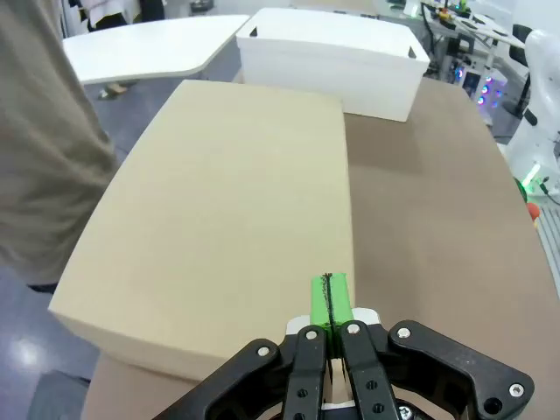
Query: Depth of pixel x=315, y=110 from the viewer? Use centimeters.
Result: 36.9 cm.
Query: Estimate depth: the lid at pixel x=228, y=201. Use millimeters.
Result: 265 mm.
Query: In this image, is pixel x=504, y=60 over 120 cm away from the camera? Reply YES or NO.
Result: YES.
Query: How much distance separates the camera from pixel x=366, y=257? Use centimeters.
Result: 38.2 cm.
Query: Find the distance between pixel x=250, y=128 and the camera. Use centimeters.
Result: 33.5 cm.
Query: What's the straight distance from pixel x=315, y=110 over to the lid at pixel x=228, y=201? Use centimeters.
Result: 17.6 cm.
